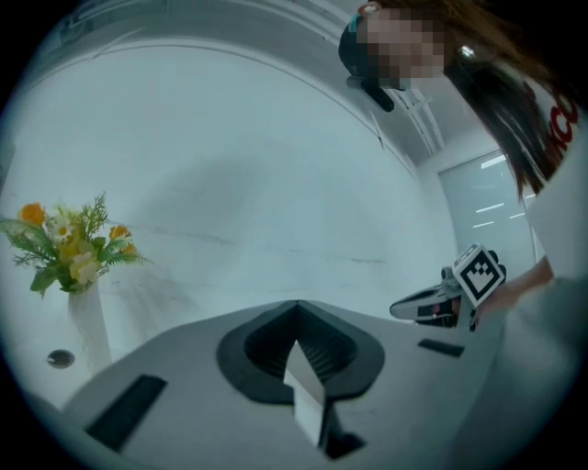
How far does the camera sit from the wall near <275, 165>? Reply in plain English.
The depth is 33.0 centimetres.

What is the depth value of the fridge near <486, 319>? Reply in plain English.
I don't see any fridge in this image.

